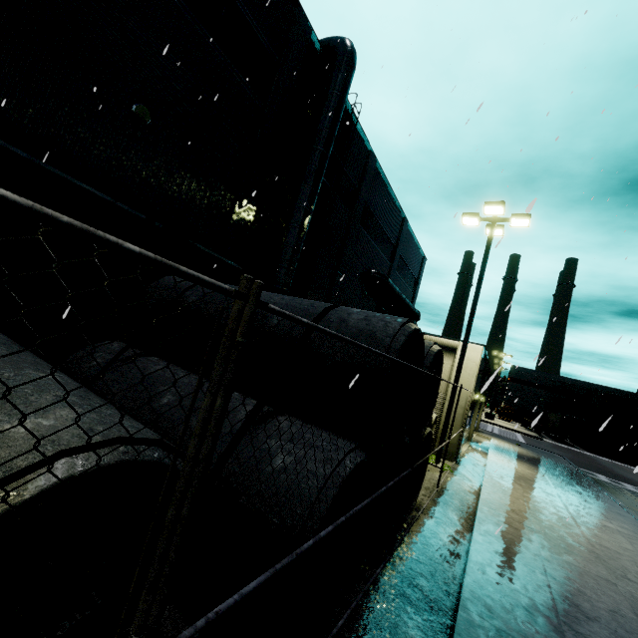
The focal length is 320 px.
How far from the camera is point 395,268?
2580 cm

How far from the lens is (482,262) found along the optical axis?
12.6 m

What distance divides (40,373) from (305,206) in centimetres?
1085

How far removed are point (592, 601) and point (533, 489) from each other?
24.8 ft

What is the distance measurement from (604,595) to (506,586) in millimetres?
2253

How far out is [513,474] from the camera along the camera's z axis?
1370 centimetres

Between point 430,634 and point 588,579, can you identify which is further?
point 588,579

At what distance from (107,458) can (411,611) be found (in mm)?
4458

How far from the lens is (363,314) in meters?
4.72

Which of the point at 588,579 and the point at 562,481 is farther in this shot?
the point at 562,481

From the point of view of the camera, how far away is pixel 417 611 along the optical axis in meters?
4.24

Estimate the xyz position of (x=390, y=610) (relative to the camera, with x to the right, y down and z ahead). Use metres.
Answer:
(0.90, 3.69, 4.04)

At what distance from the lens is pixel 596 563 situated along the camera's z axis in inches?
271

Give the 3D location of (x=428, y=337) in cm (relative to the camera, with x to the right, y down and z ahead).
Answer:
(514, 87, 1503)

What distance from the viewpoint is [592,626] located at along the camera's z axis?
15.3 feet

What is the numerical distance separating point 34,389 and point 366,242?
19895 mm

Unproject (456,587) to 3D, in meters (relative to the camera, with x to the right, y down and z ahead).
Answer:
(2.23, 4.38, 5.20)

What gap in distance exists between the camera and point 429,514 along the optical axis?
24.0 feet

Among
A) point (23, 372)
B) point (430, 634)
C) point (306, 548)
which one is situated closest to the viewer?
point (306, 548)

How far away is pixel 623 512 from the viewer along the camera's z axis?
12.3 metres

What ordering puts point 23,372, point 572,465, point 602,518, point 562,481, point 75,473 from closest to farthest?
point 75,473, point 23,372, point 602,518, point 562,481, point 572,465

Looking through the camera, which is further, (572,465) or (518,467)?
(572,465)

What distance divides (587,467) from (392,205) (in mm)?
26215
